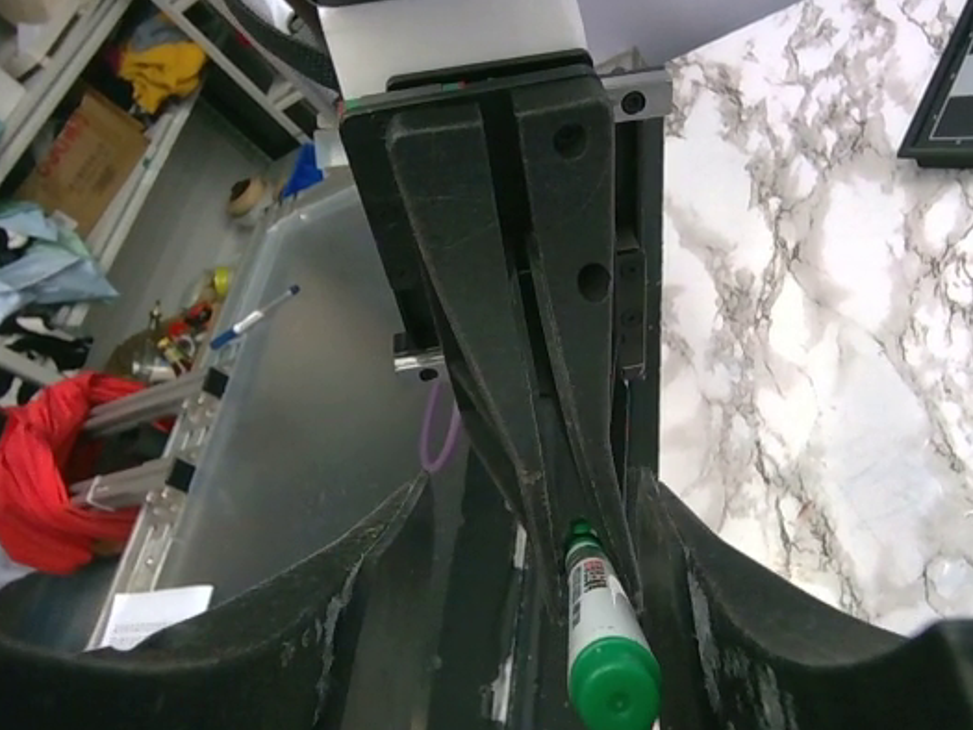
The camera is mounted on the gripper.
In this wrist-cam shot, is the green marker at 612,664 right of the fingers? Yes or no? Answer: yes
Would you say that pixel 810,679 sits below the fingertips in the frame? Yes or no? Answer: yes
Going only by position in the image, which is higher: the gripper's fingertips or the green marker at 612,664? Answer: the gripper's fingertips
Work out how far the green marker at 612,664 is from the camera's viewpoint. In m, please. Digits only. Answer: 0.080
